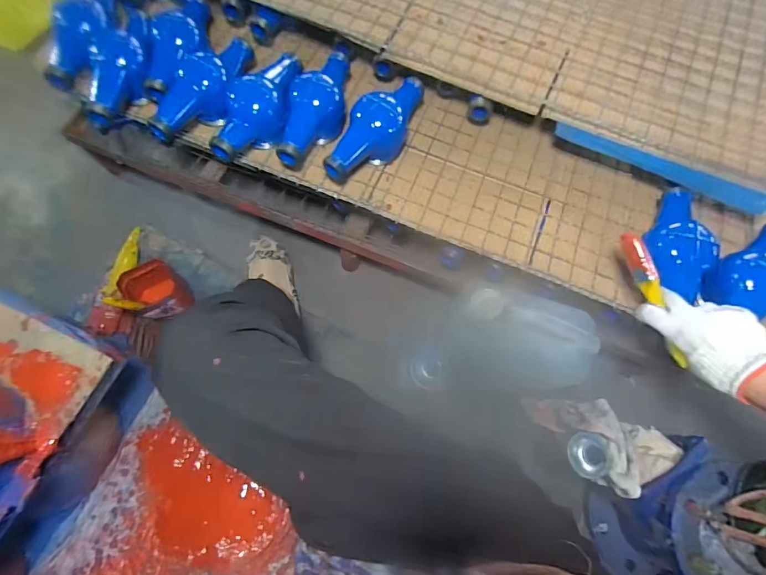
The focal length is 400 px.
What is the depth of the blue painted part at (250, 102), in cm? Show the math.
Edge pixels: (296, 58), (217, 159)
Physical span across the line of sight ≈ 21.0 cm
Span in pixels = √((296 - 217)² + (159 - 58)²) = 128 px
Distance = focal length × physical span / span in pixels = 400 × 21.0 / 128 = 65.6 cm
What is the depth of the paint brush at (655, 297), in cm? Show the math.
Edge pixels: (626, 233), (686, 368)
Physical span across the line of sight ≈ 18.4 cm
Span in pixels = √((686 - 626)² + (368 - 233)²) = 148 px
Distance = focal length × physical span / span in pixels = 400 × 18.4 / 148 = 49.7 cm
